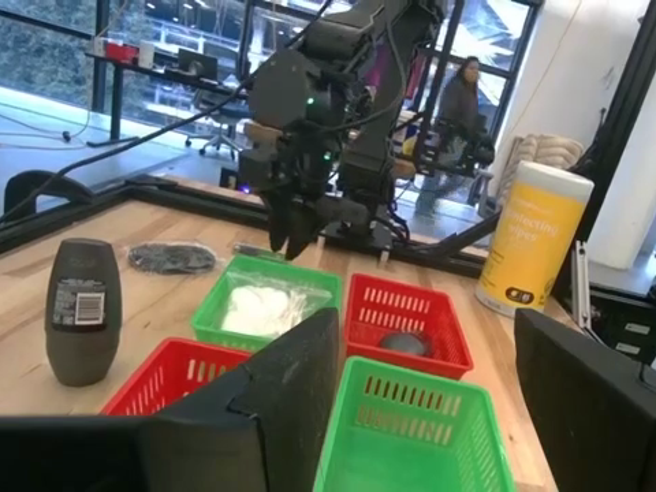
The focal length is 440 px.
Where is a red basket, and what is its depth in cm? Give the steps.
Location: (186, 362)
Endpoints: (101, 411), (212, 346)
Apparent size = sqrt((212 - 101)**2 + (411 - 346)**2) = 129 px
Actual size ~ 8.1 cm
Depth = focal length * actual size / apparent size = 440 * 8.1 / 129 = 27.6 cm
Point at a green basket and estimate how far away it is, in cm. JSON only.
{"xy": [413, 442], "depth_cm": 35.0}
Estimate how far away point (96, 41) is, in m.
3.579
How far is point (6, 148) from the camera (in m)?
3.295
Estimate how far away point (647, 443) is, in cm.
6.0
